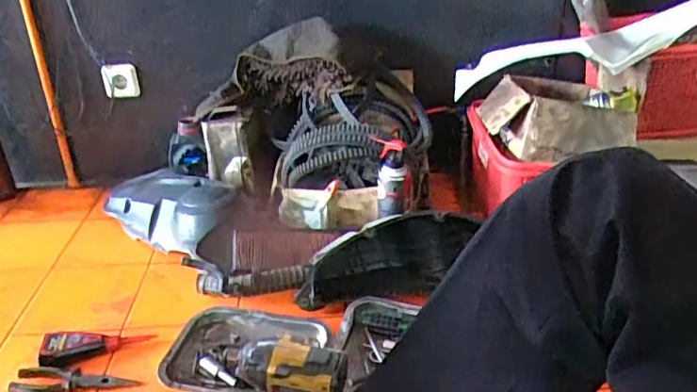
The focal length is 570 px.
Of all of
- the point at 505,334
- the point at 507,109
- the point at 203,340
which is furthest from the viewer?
the point at 507,109

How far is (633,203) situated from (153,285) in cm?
103.2

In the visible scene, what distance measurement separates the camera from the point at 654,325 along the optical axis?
1.254 ft

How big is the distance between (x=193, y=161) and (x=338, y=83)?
0.468 m

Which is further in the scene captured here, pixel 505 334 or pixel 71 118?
pixel 71 118

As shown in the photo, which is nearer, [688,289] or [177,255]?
[688,289]

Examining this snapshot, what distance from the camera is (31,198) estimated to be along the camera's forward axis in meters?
1.493

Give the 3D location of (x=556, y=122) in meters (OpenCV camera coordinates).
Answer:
(0.397, -0.141, 1.087)

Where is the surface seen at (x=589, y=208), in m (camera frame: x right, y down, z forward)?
(0.168, 0.009, 0.397)

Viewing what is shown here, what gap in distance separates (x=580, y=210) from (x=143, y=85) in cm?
135.8

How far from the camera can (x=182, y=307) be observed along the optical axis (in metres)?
1.159

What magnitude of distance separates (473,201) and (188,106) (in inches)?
32.09

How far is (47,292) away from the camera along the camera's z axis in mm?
1155

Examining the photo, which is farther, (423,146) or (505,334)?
(423,146)

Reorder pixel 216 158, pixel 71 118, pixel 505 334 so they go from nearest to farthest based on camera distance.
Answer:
1. pixel 505 334
2. pixel 216 158
3. pixel 71 118

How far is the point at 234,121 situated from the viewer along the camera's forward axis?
4.379 ft

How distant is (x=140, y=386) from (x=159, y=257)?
1.303 ft

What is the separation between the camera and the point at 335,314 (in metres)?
1.054

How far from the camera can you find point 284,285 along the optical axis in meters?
1.058

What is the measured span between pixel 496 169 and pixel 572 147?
15.1cm

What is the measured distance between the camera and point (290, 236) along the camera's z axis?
1168 mm

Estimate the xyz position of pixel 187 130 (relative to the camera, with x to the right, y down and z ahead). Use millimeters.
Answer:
(-415, -169, 1472)

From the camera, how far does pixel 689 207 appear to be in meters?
0.381
